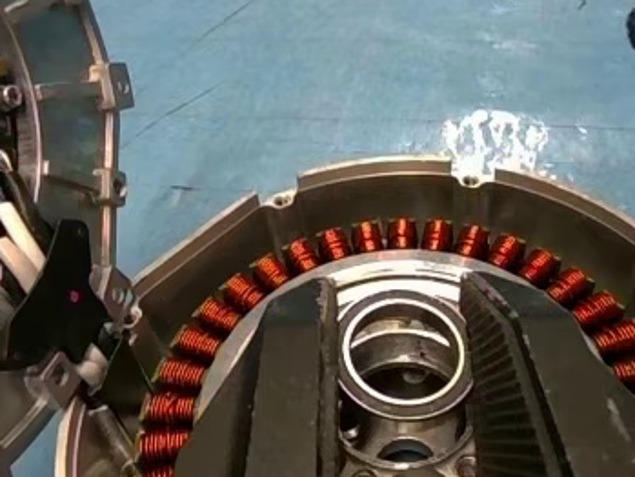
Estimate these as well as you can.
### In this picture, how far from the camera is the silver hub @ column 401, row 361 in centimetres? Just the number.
11.1

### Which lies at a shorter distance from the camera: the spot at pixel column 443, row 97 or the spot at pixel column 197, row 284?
spot at pixel column 197, row 284

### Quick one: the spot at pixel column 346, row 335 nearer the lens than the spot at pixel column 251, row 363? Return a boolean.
False

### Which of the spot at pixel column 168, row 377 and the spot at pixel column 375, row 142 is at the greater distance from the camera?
spot at pixel column 375, row 142

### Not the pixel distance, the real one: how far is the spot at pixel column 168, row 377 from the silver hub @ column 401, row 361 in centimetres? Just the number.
3.8

